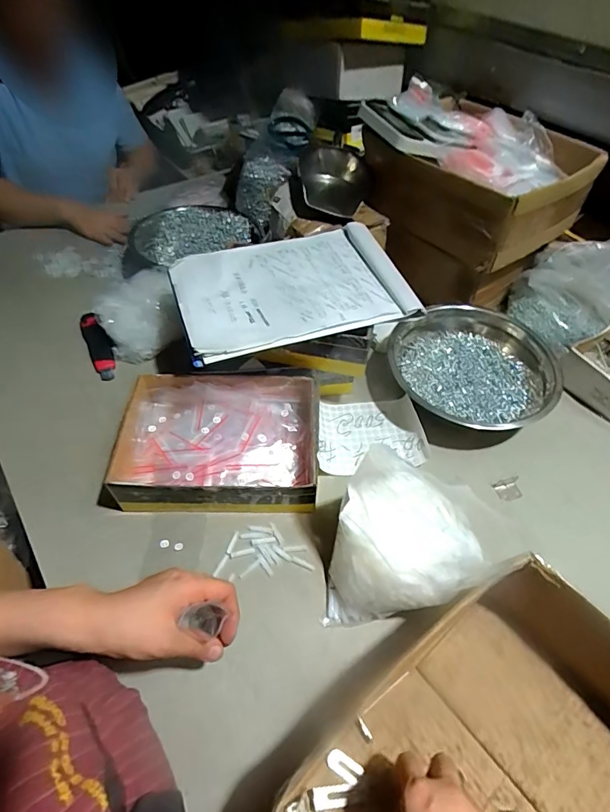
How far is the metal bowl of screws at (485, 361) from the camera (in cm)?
65.9
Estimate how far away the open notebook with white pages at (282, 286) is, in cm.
60.6
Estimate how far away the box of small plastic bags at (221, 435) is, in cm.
58.5
